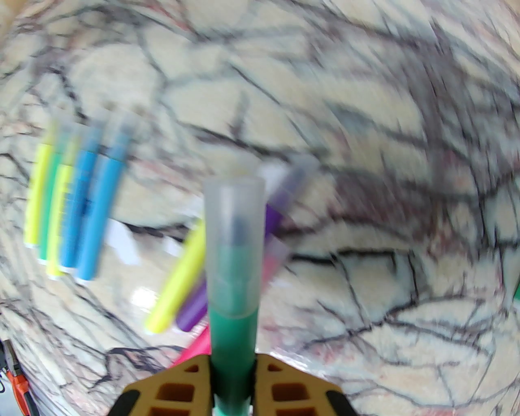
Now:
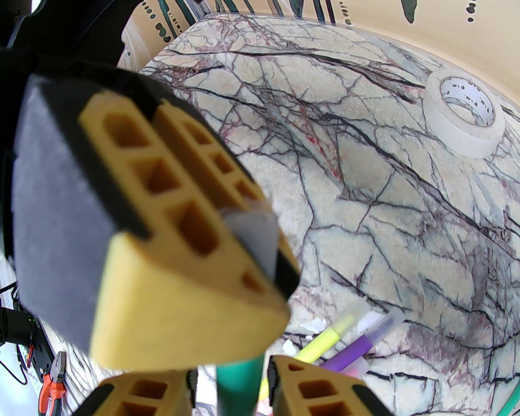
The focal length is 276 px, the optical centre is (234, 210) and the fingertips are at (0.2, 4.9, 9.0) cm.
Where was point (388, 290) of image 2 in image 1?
[282, 131]
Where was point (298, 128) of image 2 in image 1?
[137, 3]
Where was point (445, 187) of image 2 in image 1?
[332, 1]
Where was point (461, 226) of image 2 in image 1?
[371, 37]
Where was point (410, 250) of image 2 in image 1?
[302, 76]
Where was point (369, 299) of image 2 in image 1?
[257, 149]
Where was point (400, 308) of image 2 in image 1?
[308, 151]
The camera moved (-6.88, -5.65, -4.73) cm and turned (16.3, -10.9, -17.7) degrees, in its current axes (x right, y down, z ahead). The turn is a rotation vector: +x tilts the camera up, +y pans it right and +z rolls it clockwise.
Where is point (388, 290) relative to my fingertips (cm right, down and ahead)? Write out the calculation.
Match in image 1: (282, 131)
Lens distortion: too large to triangulate
Depth: about 19.9 cm
Right of the camera: about 13.3 cm
Down from the camera: about 6.9 cm
From the fingertips = (right, down, depth) - fingertips = (13.3, 6.9, 19.9) - (0.2, 4.9, 9.0) = (13.1, 2.0, 10.9) cm
Between the fingers? no
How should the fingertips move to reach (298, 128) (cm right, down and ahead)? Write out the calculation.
Match in image 1: (137, 3)
Lens distortion: too large to triangulate
Depth: about 29.8 cm
Right of the camera: about 7.4 cm
Down from the camera: about -9.4 cm
From the fingertips = (right, down, depth) - fingertips = (7.4, -9.4, 29.8) - (0.2, 4.9, 9.0) = (7.2, -14.3, 20.8) cm
Between the fingers? no
